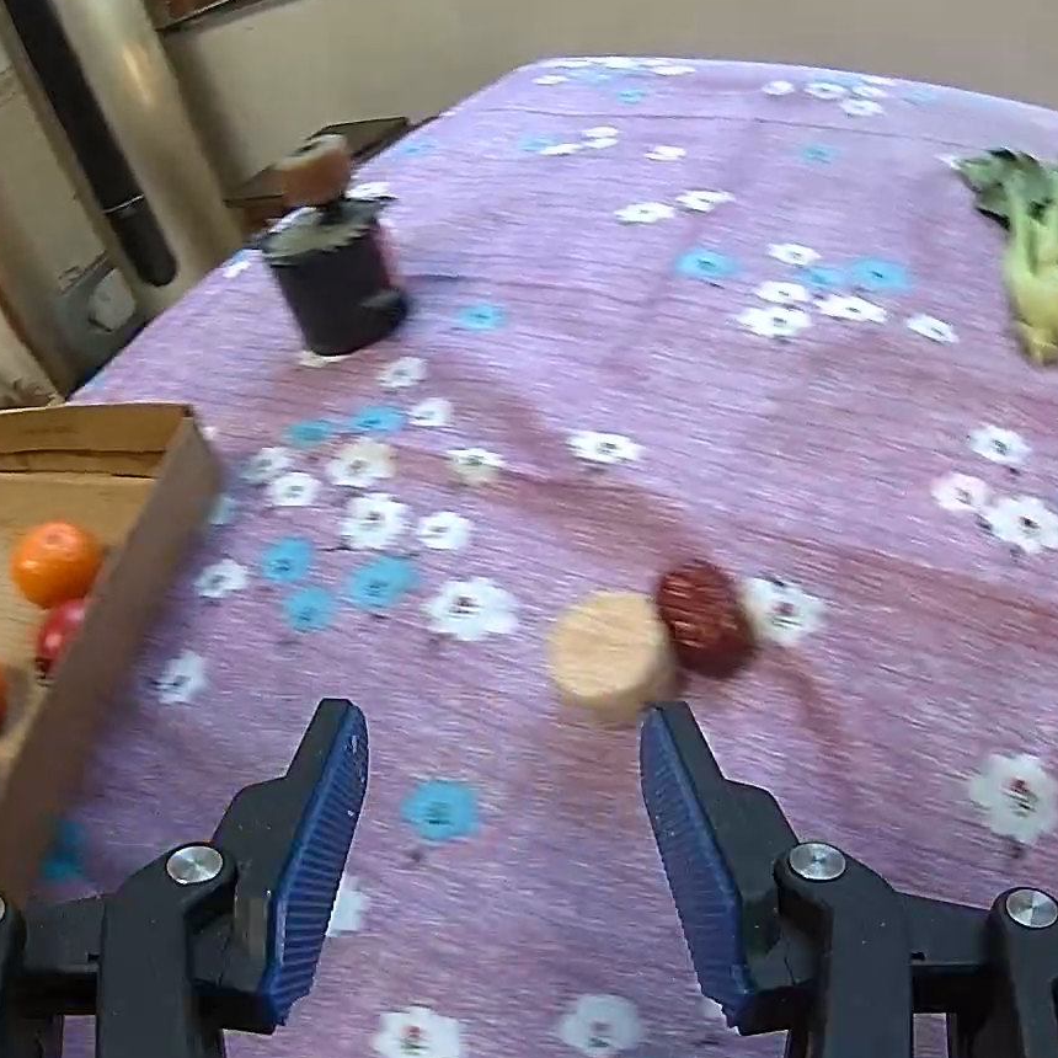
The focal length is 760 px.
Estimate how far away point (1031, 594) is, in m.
0.176
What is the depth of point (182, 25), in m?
1.558
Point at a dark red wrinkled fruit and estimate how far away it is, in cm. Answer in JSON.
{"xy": [700, 608], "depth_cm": 18.9}
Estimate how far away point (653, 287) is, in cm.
31.4
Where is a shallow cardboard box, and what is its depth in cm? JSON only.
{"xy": [133, 474], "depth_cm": 30.5}
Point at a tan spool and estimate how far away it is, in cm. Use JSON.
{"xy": [612, 663], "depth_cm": 17.7}
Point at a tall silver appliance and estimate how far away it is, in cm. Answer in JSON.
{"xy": [79, 47], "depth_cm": 129.5}
